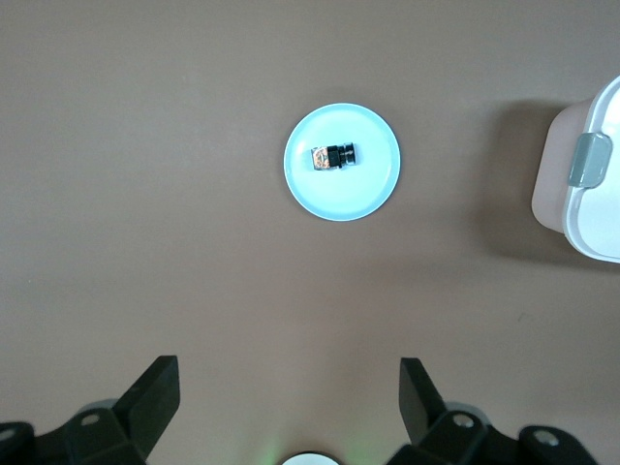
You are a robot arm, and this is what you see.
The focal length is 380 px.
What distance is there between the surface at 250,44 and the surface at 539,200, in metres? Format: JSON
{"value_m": 0.516}
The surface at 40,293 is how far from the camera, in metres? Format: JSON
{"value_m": 0.683}
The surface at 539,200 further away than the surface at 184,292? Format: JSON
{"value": false}
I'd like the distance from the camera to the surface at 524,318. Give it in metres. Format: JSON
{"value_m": 0.653}
